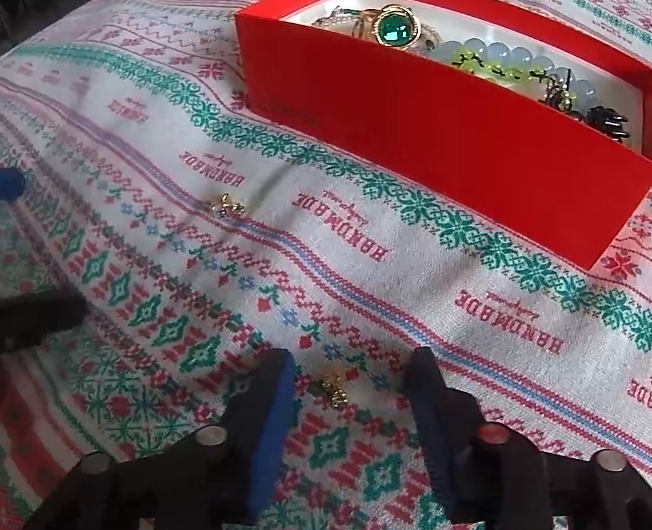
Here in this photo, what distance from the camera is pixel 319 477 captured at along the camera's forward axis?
0.099 metres

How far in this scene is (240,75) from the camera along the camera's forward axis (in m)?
0.202

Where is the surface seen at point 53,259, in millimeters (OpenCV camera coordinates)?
(-116, -2, 141)

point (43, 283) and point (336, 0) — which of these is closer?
point (43, 283)

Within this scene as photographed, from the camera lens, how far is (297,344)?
0.396 feet

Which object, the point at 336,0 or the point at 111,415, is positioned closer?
the point at 111,415

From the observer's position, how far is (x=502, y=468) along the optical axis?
0.206 ft

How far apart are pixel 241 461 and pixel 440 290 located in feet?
0.283

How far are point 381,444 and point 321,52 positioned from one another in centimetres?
13.7

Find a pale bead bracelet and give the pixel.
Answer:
(512, 60)

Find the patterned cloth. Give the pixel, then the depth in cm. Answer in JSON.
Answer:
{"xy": [546, 354], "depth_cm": 11.2}

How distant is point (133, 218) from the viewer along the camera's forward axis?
0.155m

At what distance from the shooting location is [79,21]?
287 mm

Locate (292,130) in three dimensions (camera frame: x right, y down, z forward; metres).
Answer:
(-0.016, -0.064, 0.182)

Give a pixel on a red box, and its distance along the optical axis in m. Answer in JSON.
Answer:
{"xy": [449, 139], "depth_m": 0.131}

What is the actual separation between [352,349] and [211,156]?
0.367 feet

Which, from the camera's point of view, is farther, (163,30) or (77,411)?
(163,30)

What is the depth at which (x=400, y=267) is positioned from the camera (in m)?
0.137

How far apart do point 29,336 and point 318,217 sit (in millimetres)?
118

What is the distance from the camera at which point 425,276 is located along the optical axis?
0.438ft
